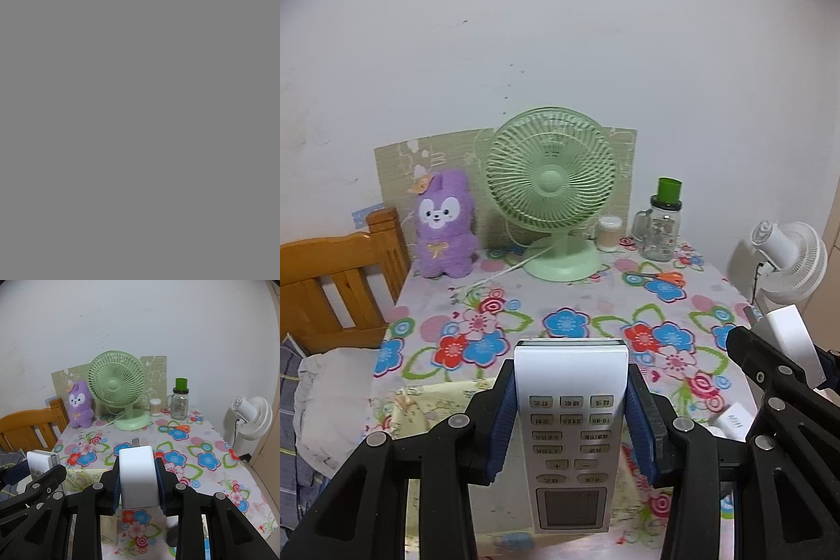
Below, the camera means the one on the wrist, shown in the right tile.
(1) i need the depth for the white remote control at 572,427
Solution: The white remote control at 572,427 sits about 10.2 cm away.
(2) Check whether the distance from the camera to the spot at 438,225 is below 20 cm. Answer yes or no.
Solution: no
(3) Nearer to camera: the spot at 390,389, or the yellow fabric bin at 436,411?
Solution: The yellow fabric bin at 436,411.
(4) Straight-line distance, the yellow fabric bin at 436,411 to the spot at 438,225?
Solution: Around 37.8 cm, point to point.
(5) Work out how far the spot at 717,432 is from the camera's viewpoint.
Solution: Depth: 26.6 cm.
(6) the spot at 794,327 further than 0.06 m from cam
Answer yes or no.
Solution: yes
